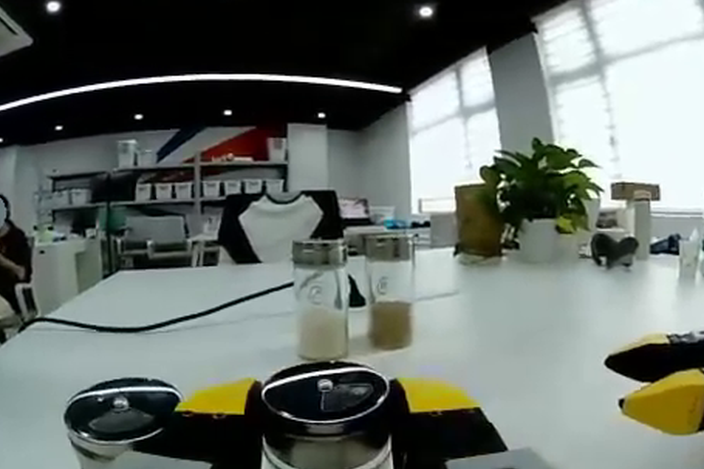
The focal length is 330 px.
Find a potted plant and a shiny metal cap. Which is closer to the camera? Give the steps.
Potted plant: at (540, 191), depth ≈ 77.3 cm
Shiny metal cap: at (310, 253), depth ≈ 30.4 cm
Comparison: 30.4 < 77.3
Closer: shiny metal cap
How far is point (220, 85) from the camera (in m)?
4.198
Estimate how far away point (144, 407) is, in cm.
7.9
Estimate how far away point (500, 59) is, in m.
2.526
